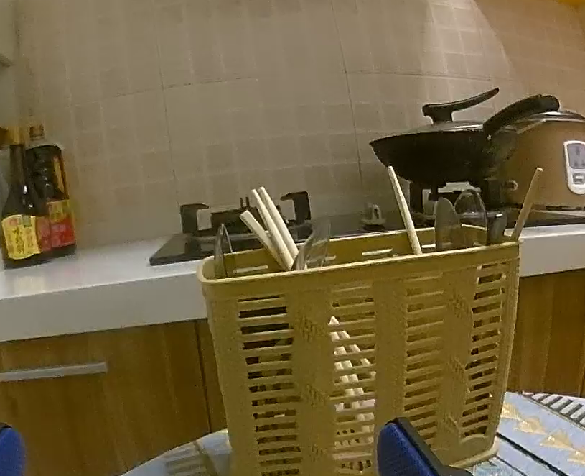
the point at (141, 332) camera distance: 45.0 cm
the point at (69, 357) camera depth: 43.9 cm
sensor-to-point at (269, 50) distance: 103.9 cm
